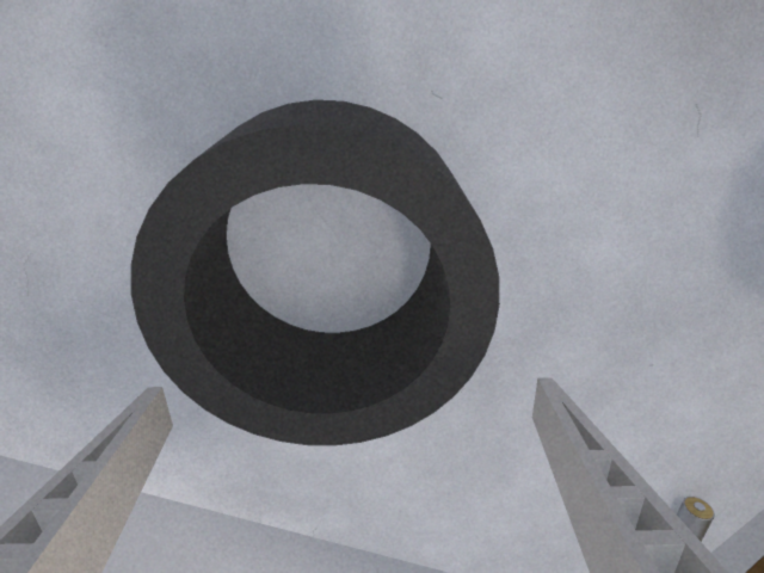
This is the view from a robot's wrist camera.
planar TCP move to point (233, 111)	Left: 0.040 meters; up: 0.067 meters
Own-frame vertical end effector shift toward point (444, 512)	Down
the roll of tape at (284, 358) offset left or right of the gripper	Left: 0.027 meters
